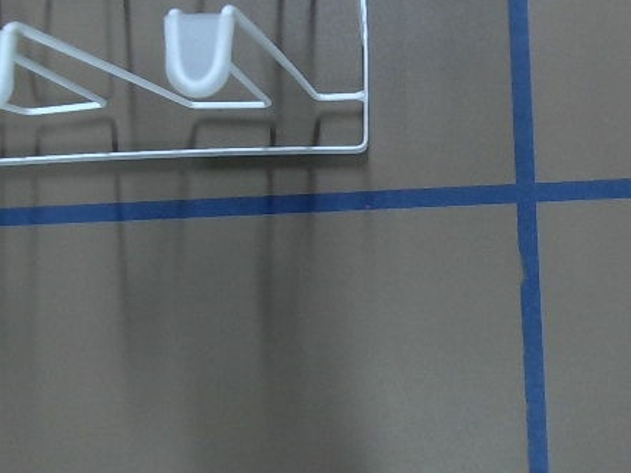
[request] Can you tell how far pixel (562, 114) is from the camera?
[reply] I'd say 0.337 metres.
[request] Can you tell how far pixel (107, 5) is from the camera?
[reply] I'd say 0.362 metres.
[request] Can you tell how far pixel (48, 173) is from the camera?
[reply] I'd say 0.365 metres.
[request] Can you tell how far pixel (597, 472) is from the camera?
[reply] I'd say 0.335 metres.
